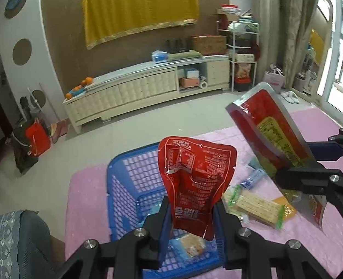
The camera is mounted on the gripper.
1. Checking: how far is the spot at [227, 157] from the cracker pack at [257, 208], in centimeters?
26.8
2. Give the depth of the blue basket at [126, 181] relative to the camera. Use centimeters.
35.3
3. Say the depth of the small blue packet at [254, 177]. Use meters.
0.367
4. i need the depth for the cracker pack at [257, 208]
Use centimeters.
29.8
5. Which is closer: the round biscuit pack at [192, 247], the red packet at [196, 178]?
red packet
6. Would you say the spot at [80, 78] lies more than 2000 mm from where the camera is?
no
